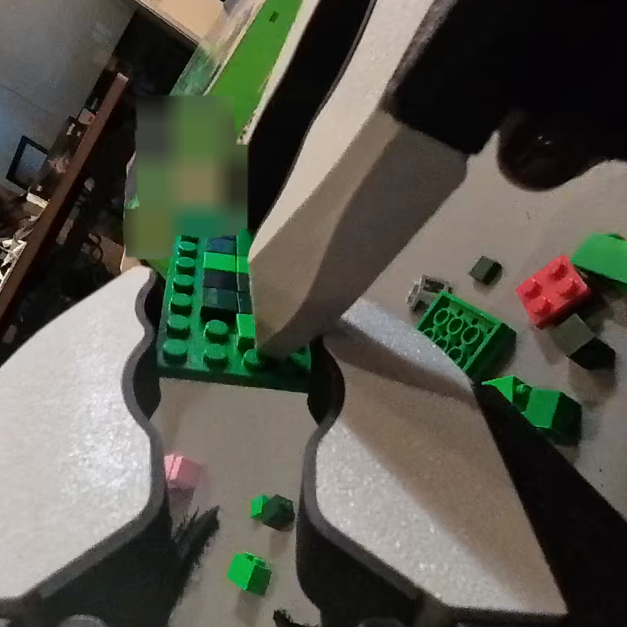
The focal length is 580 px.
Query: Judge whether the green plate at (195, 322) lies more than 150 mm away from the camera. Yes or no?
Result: no
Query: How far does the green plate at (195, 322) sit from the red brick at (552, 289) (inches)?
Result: The distance is about 4.0 in.
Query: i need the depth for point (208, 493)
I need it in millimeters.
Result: About 283 mm.
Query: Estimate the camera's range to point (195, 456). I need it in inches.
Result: That's 12.4 in.
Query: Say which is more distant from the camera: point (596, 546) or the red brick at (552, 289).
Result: The red brick at (552, 289), it's more distant.
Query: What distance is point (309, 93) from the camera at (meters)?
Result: Close to 0.134 m.
